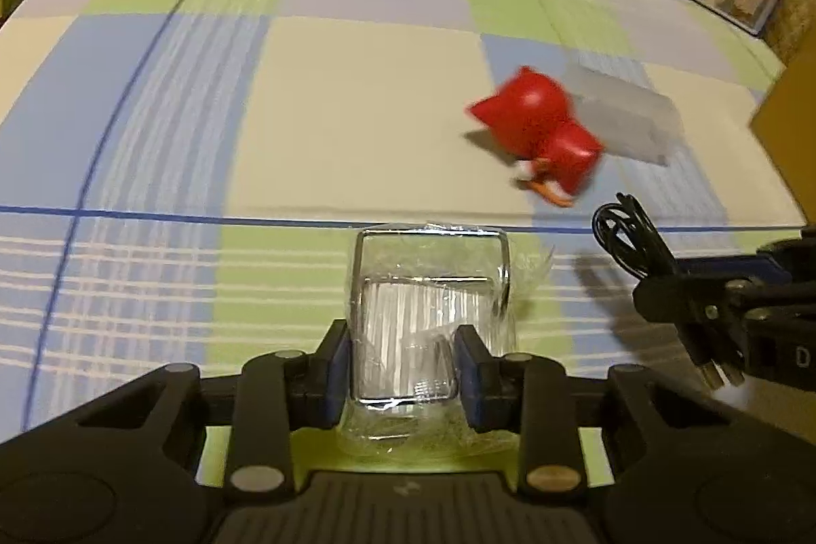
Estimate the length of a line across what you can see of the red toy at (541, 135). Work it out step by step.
Physical span ≈ 6.5 cm
Edges: (504, 85), (581, 187)
Apparent span = sqrt((581 - 504)^2 + (187 - 85)^2) = 128 px
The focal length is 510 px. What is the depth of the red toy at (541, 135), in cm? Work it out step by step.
Distance = focal length * physical span / apparent span = 510 * 6.5 / 128 = 25.9 cm
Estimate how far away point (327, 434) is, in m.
0.159
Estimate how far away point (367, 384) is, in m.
0.143
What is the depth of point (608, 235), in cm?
20.5
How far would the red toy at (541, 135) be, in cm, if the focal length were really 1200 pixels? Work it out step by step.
Distance = focal length * physical span / apparent span = 1200 * 6.5 / 128 = 60.9 cm
